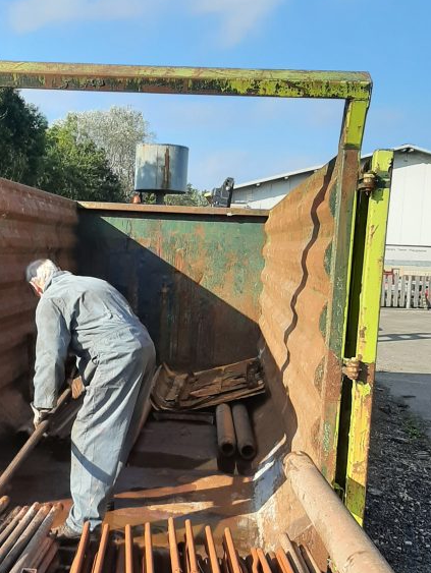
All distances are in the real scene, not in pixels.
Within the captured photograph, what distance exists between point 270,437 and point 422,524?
1172 millimetres

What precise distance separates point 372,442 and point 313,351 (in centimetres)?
345

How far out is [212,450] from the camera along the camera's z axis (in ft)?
16.5

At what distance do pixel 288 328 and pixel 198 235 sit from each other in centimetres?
289

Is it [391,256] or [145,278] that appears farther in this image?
[391,256]

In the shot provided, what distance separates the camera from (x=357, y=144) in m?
3.01

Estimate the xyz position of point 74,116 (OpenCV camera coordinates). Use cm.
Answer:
(-1320, -1585, 6178)

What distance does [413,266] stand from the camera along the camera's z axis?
29891 millimetres

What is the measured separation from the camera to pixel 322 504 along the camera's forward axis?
7.48 feet

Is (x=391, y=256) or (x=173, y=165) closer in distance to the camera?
(x=173, y=165)

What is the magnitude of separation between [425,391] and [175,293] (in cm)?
420

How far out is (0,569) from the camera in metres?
2.19

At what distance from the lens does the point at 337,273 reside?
121 inches

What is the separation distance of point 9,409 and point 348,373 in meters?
3.01

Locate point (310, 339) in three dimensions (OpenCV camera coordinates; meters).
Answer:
(0.52, 0.30, 3.69)

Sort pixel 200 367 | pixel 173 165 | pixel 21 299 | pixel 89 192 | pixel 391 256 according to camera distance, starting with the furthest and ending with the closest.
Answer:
pixel 89 192 > pixel 391 256 > pixel 173 165 > pixel 200 367 > pixel 21 299

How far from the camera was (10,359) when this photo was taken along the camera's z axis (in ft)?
17.1

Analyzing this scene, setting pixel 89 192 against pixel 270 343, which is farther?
pixel 89 192

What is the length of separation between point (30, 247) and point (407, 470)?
12.3 feet

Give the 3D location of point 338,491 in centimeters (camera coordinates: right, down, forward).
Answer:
(58, 98, 314)

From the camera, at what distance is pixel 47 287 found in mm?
3795

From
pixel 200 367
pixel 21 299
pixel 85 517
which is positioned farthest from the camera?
pixel 200 367

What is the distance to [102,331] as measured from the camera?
12.2 ft
